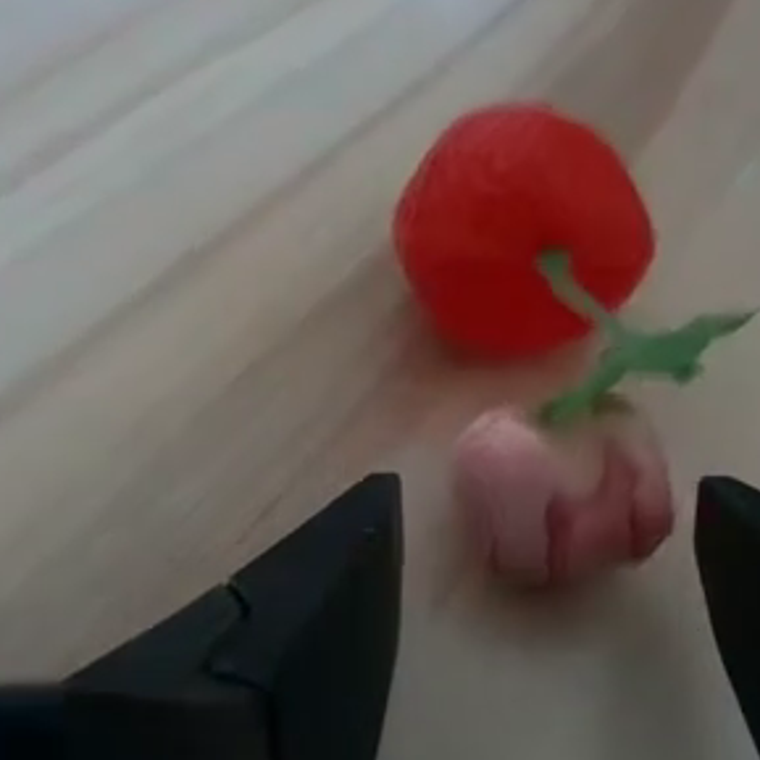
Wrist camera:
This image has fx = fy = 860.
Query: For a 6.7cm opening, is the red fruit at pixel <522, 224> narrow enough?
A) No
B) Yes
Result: B
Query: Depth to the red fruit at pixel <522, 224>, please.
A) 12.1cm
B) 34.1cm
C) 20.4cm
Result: A
